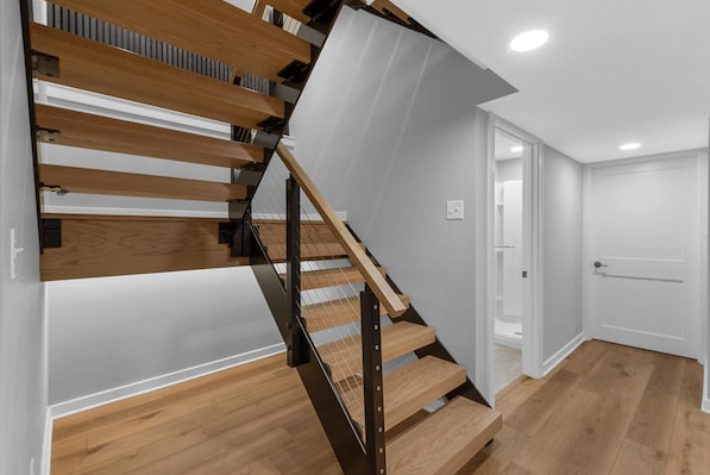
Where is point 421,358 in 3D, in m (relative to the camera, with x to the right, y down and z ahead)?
(0.50, 0.90, 2.50)

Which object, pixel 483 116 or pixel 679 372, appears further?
pixel 679 372

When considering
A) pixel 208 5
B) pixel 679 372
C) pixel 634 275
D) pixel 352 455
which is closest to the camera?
pixel 208 5

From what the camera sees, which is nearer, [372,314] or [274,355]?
[372,314]

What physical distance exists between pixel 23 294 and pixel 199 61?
321 cm

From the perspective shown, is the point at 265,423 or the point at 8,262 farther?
the point at 265,423

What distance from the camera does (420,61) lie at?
266 cm

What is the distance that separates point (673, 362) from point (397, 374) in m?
2.98

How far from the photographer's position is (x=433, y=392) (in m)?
2.04

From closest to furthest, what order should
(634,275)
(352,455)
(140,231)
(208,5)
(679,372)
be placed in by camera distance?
(208,5) → (352,455) → (140,231) → (679,372) → (634,275)

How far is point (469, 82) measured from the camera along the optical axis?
2.26 meters

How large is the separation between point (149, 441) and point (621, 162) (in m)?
4.97

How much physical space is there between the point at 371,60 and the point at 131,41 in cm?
218

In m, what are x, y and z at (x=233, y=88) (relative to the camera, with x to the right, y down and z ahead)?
(-0.53, -0.65, 1.48)

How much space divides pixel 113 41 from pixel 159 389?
304 cm

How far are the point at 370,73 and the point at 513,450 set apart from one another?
10.3 feet

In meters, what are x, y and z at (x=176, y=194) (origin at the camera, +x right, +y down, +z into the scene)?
(-1.02, -0.25, 1.96)

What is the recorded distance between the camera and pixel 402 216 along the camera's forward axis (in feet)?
9.03

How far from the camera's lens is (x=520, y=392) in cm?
269

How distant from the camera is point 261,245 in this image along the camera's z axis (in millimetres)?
2302

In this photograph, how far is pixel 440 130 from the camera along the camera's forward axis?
246 centimetres

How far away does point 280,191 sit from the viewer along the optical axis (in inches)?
155

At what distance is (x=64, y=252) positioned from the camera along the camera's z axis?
6.15 feet
